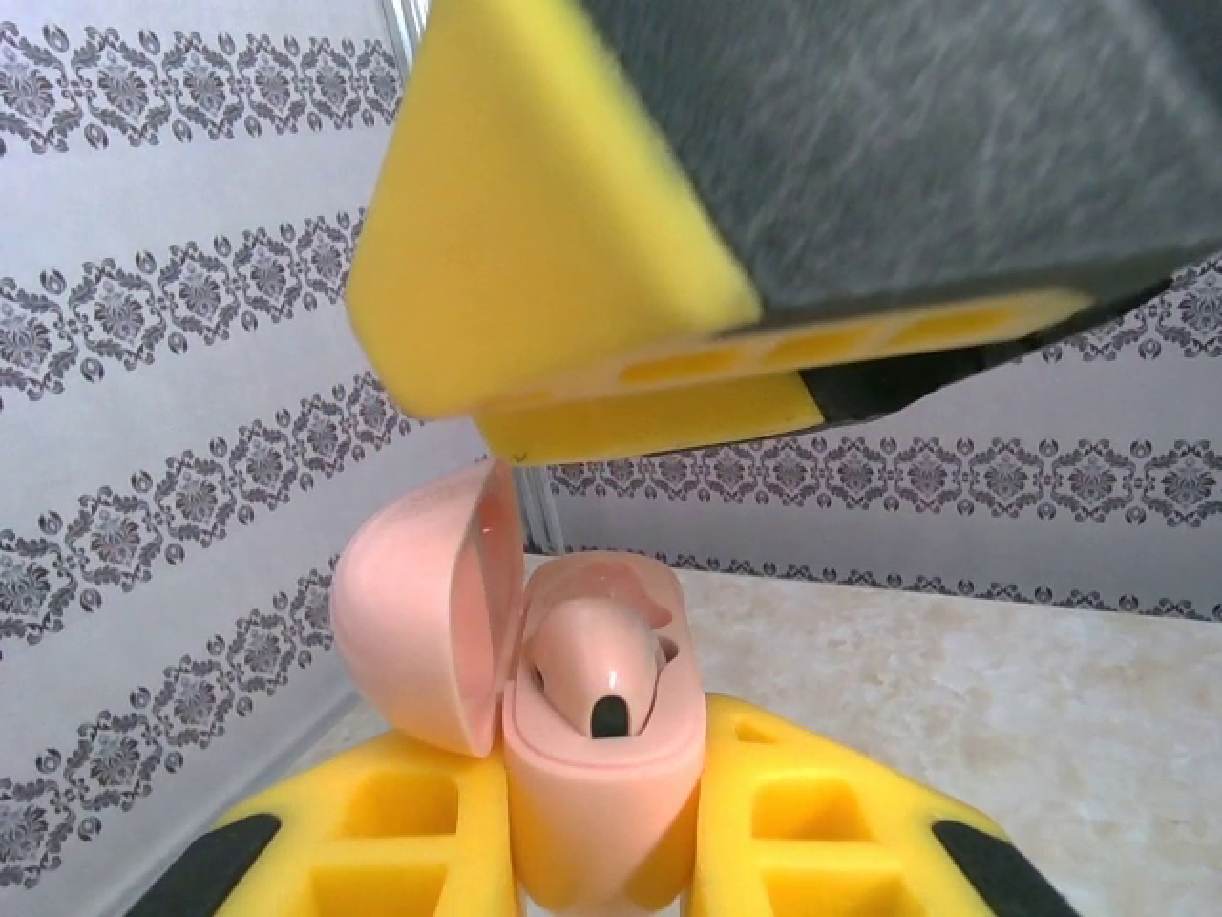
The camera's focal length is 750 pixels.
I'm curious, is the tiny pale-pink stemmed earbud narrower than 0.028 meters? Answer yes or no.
yes
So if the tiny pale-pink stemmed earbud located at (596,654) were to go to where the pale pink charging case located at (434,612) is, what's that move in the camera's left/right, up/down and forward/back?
left 0.014 meters / up 0.005 meters / back 0.005 meters
